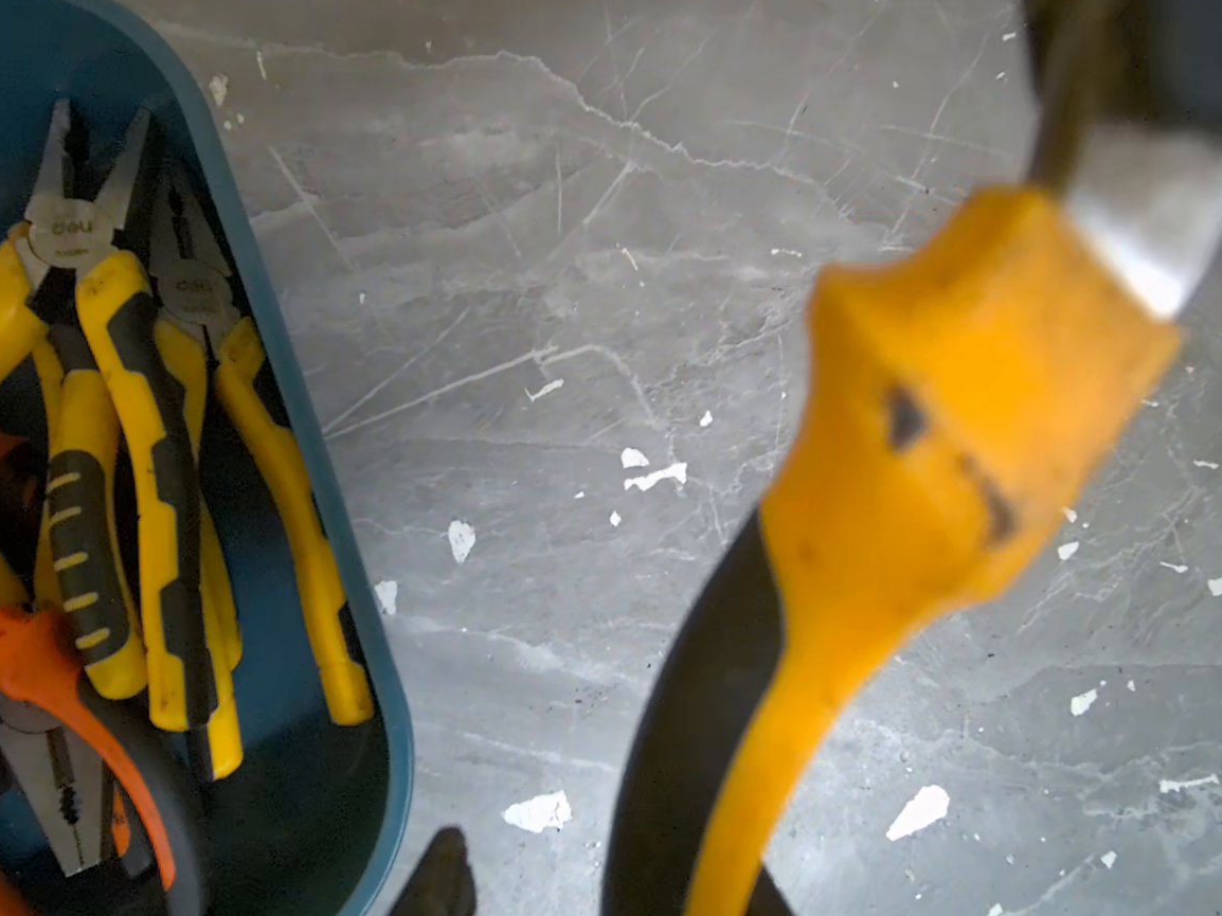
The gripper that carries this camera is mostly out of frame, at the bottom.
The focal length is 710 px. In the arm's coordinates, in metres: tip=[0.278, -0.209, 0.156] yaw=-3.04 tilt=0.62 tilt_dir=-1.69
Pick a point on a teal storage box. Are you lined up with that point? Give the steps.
Teal storage box: at (271, 899)
Where the gripper would land, going straight down: (578, 868)
Offset right in the image ≈ -0.068 m
Offset up in the image ≈ -0.046 m
Image right, in the arm's axes = (cos(yaw), sin(yaw)) = (cos(-3.04), sin(-3.04)) = (-0.995, -0.101)
Image up, in the arm's axes = (-sin(yaw), cos(yaw)) = (0.101, -0.995)
Move = offset right × image right + offset up × image up = -0.068 × (-0.995, -0.101) + (-0.046) × (0.101, -0.995) = (0.063, 0.053) m
New position = tip + move = (0.278, -0.209) + (0.063, 0.053) = (0.341, -0.156) m
Distance to move = √(0.063² + 0.053²) = 0.082 m
Lined up (within 0.02 m)? 0.082 ≥ 0.02, so no
